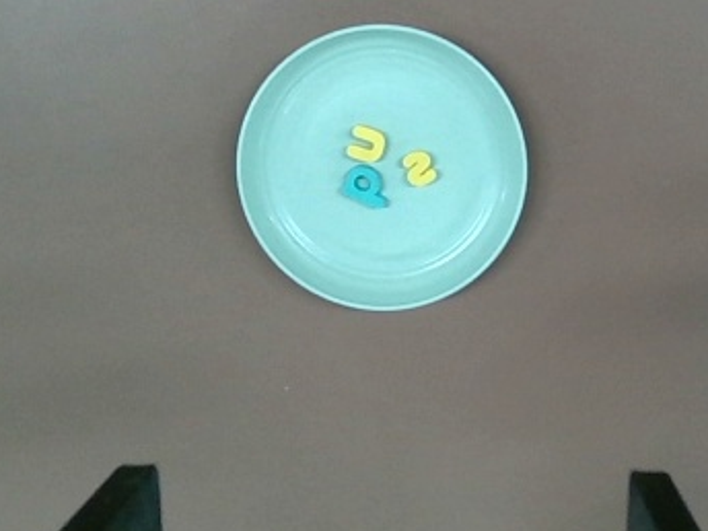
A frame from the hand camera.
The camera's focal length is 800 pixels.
<question>Could you check if the spot at pixel (x=431, y=340) is closer to the camera than 30 centimeters? Return JSON.</question>
<answer>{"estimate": false}</answer>
<question>Okay, the spot at pixel (x=379, y=155) versus the spot at pixel (x=138, y=476): which one's closer to the camera? Return JSON.</question>
<answer>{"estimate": "spot at pixel (x=138, y=476)"}</answer>
<question>In terms of distance to the camera, which is greater: the spot at pixel (x=441, y=278) or the spot at pixel (x=686, y=513)? Return JSON.</question>
<answer>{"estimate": "spot at pixel (x=441, y=278)"}</answer>
<question>Estimate the distance from the camera to the spot at pixel (x=367, y=151). [centimeters] Roughly is fine. Return JSON.</question>
<answer>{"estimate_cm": 55}</answer>
<question>Estimate the true distance between the spot at pixel (x=138, y=476) and the spot at pixel (x=431, y=340). [centimeters] Roughly is fine. Return JSON.</question>
<answer>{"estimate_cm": 46}</answer>
<question>So how far away from us is the spot at pixel (x=383, y=365) in this picture? [centimeters] Roughly is fine. Return JSON.</question>
<answer>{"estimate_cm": 61}</answer>
